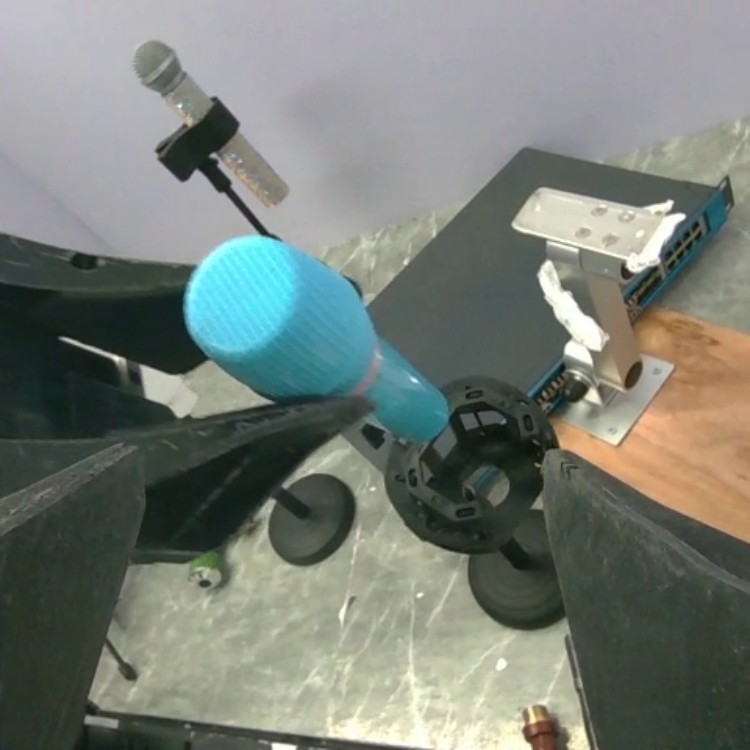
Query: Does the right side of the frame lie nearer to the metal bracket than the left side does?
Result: yes
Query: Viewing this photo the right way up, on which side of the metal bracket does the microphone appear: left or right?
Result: left
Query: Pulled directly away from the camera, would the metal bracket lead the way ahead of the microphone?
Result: yes
